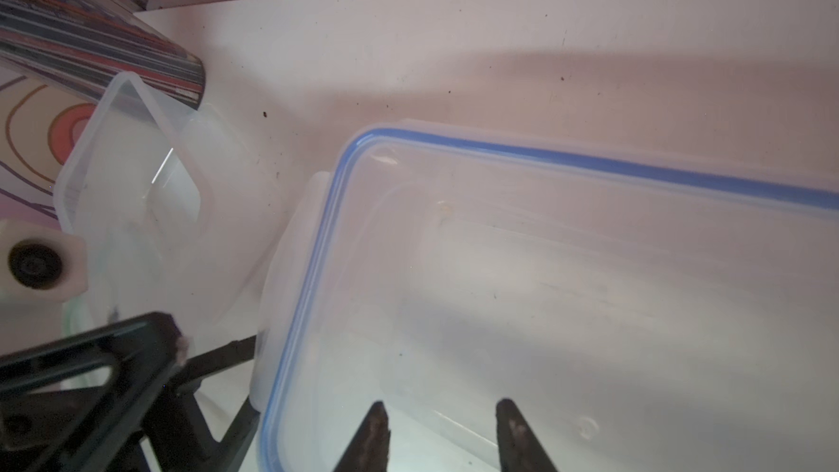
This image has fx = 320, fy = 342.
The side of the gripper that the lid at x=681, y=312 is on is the right.
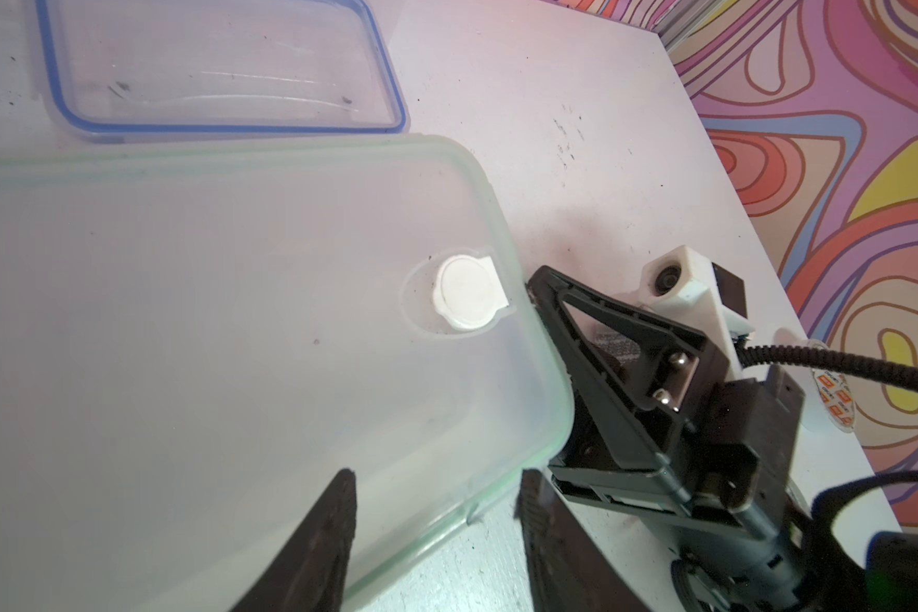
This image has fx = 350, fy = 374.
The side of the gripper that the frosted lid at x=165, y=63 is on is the left.
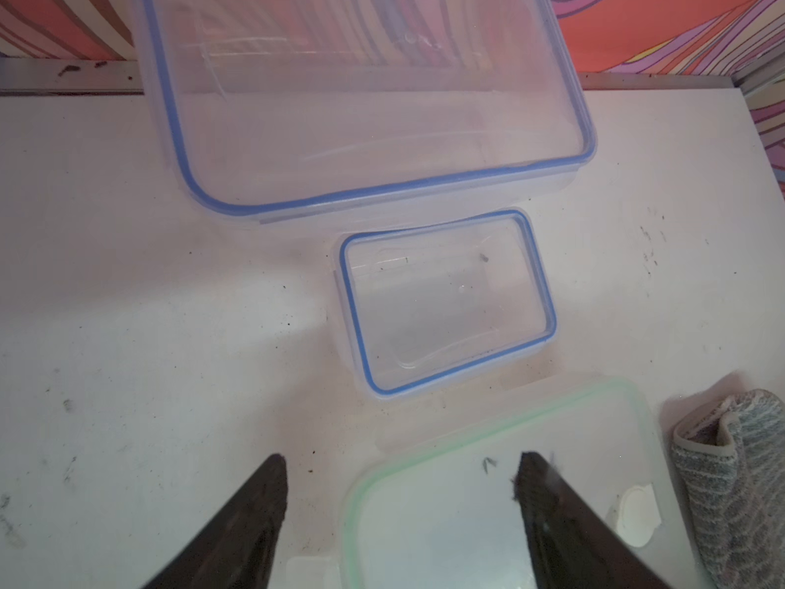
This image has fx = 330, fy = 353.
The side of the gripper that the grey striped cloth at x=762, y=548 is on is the right.
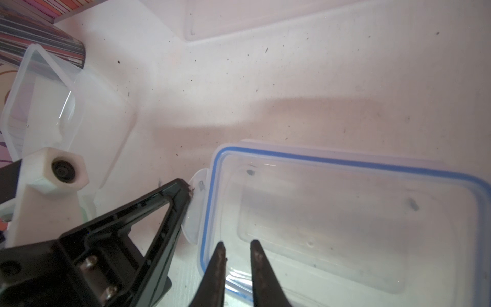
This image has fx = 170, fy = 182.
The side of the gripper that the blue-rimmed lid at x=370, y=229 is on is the right.
